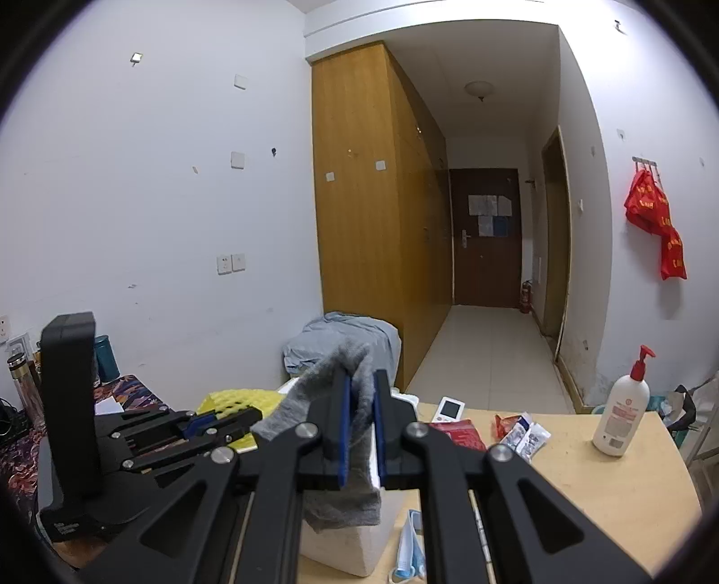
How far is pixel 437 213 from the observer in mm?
2682

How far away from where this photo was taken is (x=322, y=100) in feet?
5.158

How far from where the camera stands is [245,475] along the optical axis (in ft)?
0.200

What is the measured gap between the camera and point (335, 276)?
188.0cm

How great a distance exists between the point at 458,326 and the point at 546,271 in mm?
1258

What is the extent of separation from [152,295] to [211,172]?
62.2 centimetres

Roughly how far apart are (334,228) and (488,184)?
285.9cm

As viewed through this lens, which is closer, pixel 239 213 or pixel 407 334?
pixel 239 213

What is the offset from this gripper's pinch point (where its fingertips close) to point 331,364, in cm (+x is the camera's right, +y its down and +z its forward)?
(-1.4, -1.1, -1.0)

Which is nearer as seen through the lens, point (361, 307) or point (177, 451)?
point (177, 451)

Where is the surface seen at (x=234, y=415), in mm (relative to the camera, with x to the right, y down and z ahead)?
(-90, 78, 170)

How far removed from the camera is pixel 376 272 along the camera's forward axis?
5.716 feet

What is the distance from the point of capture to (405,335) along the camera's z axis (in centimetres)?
181.9

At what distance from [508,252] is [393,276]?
2701mm

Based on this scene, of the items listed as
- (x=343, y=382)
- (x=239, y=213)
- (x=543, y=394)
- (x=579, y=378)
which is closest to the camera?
(x=343, y=382)

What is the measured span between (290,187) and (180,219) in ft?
2.558

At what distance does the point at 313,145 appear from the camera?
66.87 inches

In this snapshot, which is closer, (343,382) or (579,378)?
(343,382)

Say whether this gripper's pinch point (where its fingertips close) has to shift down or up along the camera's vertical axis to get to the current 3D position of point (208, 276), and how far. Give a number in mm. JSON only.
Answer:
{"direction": "up", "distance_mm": 167}

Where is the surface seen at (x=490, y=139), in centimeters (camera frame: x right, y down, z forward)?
(191.4, -244.5, 316.6)

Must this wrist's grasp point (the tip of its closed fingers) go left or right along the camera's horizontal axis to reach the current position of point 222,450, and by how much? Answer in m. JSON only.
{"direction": "left", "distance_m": 0.041}

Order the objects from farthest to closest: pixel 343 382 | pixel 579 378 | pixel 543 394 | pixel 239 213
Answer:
pixel 543 394 → pixel 579 378 → pixel 239 213 → pixel 343 382

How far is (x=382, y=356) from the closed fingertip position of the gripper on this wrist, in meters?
1.493

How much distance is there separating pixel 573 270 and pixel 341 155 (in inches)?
75.97

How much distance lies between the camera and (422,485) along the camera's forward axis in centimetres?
6.5

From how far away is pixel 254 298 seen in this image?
4.538ft

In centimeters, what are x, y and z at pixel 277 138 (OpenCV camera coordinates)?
(-50.0, -100.7, 138.0)
